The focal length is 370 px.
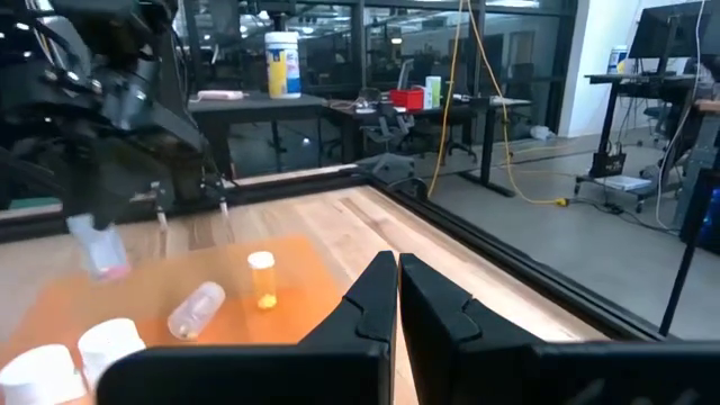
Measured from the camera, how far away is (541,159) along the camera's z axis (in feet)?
14.275

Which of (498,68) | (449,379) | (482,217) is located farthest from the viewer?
(498,68)

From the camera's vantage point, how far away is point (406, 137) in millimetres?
3784

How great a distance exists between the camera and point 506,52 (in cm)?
427.0

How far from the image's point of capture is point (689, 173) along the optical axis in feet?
7.992

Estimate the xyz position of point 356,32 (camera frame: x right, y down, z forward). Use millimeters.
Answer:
(-108, -1642, 3466)

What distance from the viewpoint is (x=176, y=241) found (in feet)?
1.931

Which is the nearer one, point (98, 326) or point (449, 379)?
point (449, 379)

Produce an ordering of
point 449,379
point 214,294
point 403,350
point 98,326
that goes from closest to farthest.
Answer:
1. point 449,379
2. point 98,326
3. point 403,350
4. point 214,294

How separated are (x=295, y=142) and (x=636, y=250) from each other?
2.972 metres

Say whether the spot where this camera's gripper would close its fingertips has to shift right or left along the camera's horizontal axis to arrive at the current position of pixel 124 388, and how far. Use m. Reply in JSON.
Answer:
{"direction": "left", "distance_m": 0.034}

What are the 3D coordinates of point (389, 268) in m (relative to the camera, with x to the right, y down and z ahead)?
(0.006, 0.016, 0.092)

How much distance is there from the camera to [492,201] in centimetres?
306.6

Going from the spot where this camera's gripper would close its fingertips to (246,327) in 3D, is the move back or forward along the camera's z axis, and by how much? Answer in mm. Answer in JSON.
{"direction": "forward", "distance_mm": 277}

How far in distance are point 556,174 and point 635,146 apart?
1.287 m

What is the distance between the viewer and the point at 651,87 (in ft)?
9.025

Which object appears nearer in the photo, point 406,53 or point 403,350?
point 403,350

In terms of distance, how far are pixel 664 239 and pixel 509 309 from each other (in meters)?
2.719

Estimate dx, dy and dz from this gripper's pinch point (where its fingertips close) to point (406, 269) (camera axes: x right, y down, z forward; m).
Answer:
(-0.001, -0.002, -0.019)

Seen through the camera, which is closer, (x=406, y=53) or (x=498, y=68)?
(x=406, y=53)

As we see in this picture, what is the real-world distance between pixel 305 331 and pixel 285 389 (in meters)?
0.367

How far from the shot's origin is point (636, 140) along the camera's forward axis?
164.00 inches

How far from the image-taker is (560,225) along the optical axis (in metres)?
2.607

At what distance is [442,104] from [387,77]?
0.946 m

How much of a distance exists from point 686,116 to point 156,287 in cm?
338.4

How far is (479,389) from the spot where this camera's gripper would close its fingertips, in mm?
60

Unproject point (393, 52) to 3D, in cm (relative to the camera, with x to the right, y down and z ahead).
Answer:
(26.1, -152.4, 365.4)
